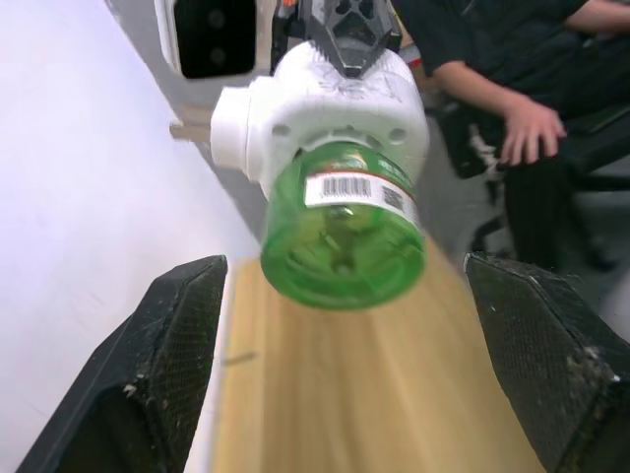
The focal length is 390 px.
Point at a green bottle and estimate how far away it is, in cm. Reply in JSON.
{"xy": [345, 241], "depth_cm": 10.3}
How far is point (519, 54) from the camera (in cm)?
95.8
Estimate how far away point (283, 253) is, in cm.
10.5
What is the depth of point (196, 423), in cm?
7.7
